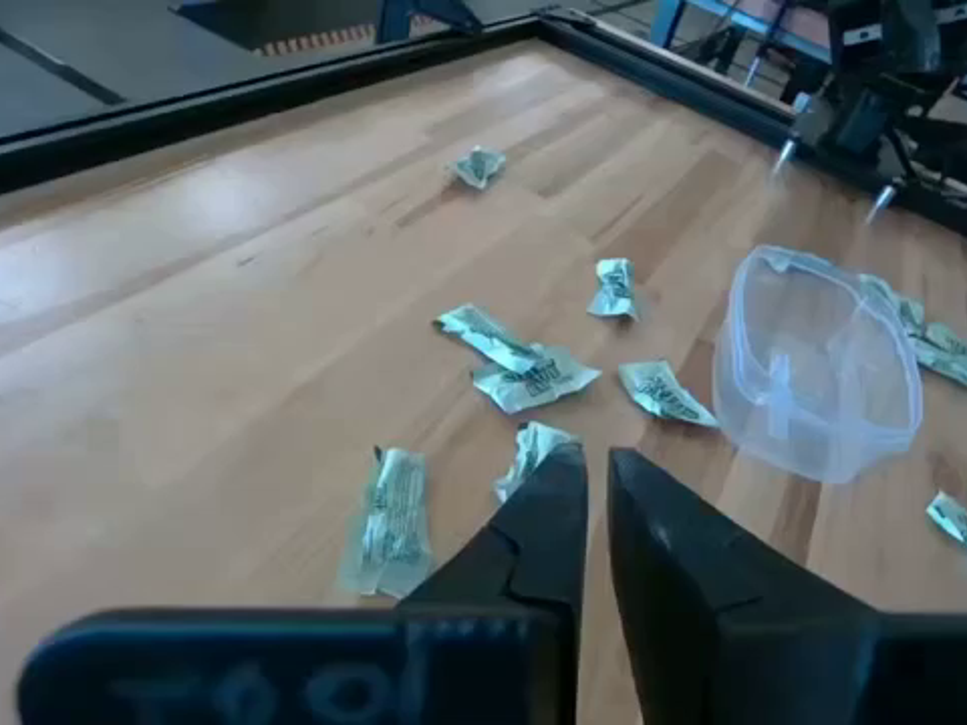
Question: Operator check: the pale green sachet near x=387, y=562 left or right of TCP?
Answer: Left

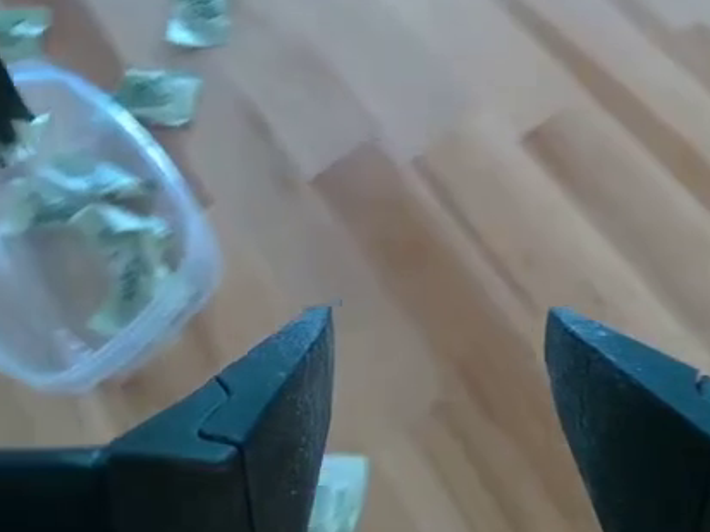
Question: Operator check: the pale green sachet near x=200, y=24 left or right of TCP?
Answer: Left

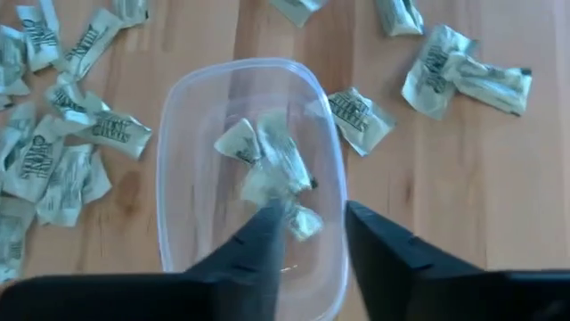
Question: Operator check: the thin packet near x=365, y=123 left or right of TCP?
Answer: Right

